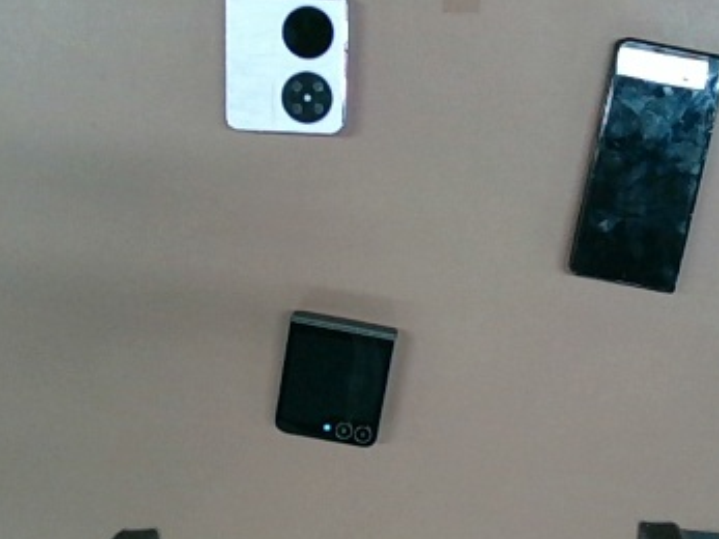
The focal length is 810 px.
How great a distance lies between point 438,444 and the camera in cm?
56.7

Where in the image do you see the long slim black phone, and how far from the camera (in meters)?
(649, 166), 0.503 meters

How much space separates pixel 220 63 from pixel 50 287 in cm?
19.2

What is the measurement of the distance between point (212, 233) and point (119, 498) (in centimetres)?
20.8

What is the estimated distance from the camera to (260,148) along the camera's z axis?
1.746 ft

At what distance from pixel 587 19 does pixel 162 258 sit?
1.048ft

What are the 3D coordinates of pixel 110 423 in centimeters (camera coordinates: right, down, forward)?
(-17.2, 10.7, 58.8)

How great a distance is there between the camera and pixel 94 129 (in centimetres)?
54.1

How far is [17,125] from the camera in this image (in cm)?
54.5

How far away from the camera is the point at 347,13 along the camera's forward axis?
49.4 cm

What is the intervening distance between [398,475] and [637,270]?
220 mm

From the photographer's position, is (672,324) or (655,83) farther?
(672,324)

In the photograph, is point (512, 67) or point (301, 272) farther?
point (301, 272)

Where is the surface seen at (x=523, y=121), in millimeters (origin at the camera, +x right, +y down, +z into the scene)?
(106, -96, 509)

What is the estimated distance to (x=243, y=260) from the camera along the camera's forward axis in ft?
1.807

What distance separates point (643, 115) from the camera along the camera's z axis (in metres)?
0.495

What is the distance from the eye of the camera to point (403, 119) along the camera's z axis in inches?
20.38
